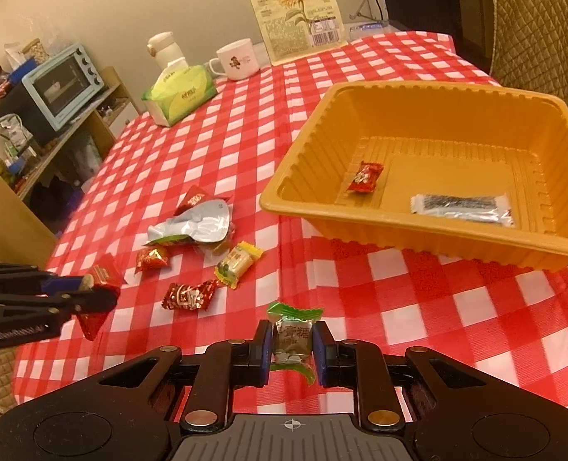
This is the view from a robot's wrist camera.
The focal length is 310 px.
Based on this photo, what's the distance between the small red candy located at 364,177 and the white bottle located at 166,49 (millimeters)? 624 mm
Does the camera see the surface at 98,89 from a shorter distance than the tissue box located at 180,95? no
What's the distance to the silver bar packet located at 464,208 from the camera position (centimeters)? 22.0 cm
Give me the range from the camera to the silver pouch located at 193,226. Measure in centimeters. 30.8 cm
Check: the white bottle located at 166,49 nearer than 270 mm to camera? no
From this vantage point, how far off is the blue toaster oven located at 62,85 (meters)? 1.006 m
